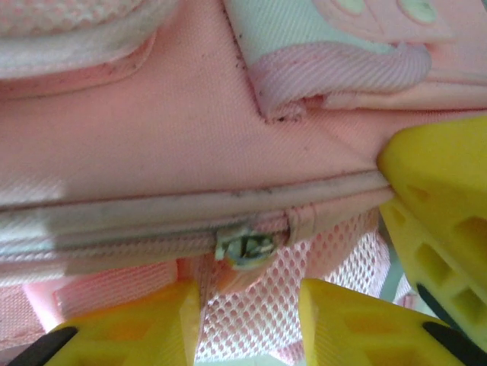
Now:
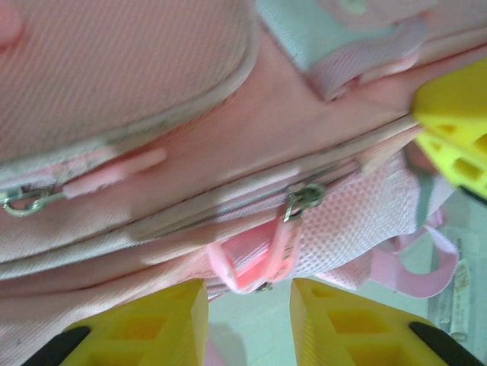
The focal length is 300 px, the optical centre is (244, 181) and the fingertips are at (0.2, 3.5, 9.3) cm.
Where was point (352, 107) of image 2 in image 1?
[304, 138]
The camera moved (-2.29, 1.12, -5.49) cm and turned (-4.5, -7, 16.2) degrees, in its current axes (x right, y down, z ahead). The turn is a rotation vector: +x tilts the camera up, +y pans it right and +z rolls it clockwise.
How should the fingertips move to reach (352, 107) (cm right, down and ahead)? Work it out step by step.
Same point in image 1: (304, 138)
Lens distortion: too large to triangulate
Estimated depth ≈ 11.2 cm
Right of the camera = (x - centre x) * depth / focal length = (352 - 244) * 11.2 / 300 = 4.0 cm
Down from the camera = (y - centre y) * depth / focal length = (107 - 181) * 11.2 / 300 = -2.8 cm
From the fingertips = (right, down, depth) - fingertips = (4.0, -2.8, 11.2) - (0.2, 3.5, 9.3) = (3.8, -6.3, 1.9) cm
Would closing now pinch that exact spot? no
